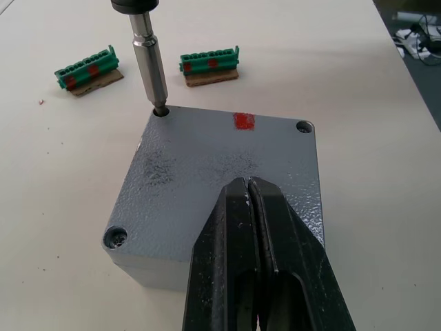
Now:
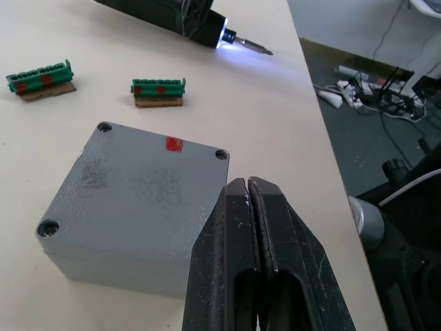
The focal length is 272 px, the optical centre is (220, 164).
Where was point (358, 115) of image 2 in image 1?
[426, 67]
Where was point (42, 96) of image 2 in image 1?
[91, 88]
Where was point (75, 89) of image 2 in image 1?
[122, 76]
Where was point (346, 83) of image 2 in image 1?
[408, 32]
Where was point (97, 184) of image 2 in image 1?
[162, 179]
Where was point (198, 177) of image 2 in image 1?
[281, 158]
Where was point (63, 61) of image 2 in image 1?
[107, 48]
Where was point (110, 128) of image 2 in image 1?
[167, 111]
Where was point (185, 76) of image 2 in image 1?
[237, 44]
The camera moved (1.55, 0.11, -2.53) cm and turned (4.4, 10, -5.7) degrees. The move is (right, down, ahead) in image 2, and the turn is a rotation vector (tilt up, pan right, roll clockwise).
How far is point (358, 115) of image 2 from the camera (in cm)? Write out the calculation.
Match in image 1: (426, 67)
Lens distortion: small
Without the rotation = (426, 67) rotated by (-4.4, -10, 5.7) degrees = (363, 115)
Parallax in x = 363 - 358 = 5 px, too small to triangulate
Depth by eye: about 142.2 cm
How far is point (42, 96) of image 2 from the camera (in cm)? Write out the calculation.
Match in image 1: (91, 88)
Lens distortion: small
Without the rotation = (91, 88) rotated by (-4.4, -10, 5.7) degrees = (39, 88)
Parallax in y = 88 - 96 = -8 px, too small to triangulate
Depth by eye: about 20.7 cm
